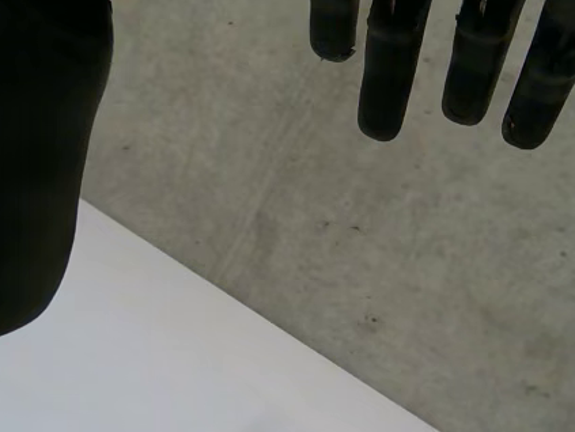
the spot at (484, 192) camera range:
61.9 cm
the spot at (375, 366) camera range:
67.4 cm
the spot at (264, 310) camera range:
72.2 cm
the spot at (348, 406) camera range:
60.9 cm
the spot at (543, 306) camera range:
60.2 cm
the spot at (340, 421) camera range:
57.4 cm
